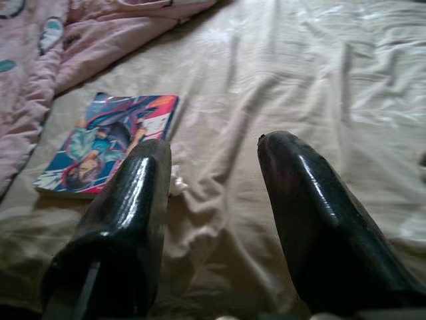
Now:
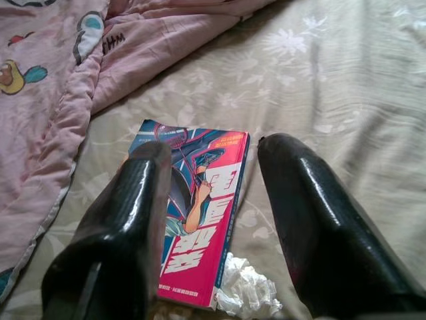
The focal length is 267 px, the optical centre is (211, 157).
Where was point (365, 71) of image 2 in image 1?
[270, 52]
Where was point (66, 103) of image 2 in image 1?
[32, 82]
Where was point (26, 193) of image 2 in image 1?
[1, 145]
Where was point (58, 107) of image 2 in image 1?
[25, 85]
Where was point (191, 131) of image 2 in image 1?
[134, 98]
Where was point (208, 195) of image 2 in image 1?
[143, 134]
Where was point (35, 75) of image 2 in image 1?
[5, 66]
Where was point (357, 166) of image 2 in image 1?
[255, 110]
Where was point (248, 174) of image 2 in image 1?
[176, 120]
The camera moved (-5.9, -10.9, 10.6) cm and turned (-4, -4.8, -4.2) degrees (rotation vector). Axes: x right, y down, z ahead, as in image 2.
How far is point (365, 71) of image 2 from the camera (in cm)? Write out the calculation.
Same point in image 1: (270, 52)
Lens distortion: small
Without the rotation = (270, 52) rotated by (4, 4.8, 4.2) degrees = (305, 33)
Disparity in x = 305 - 365 = -60 px
Pixels from centre = 305 - 211 = 94 px
Depth = (focal length * move right - pixels from centre * move ahead) / disparity = (267 * (-5.9) - 94 * 10.6) / (-60) = (-1575.3 - 996.4) / (-60) = -2571.7 / (-60) = 42.9 cm
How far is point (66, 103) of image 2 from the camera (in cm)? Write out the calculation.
Same point in image 1: (32, 82)
Lens distortion: small
Without the rotation = (32, 82) rotated by (4, 4.8, 4.2) degrees = (65, 54)
Disparity in y = 54 - 103 = -49 px
Pixels from centre = 54 - 157 = -103 px
Depth = (focal length * move down - pixels from centre * move ahead) / disparity = (267 * (-10.9) - (-103) * 10.6) / (-49) = (-2910.3 - (-1091.8)) / (-49) = -1818.5 / (-49) = 37.1 cm
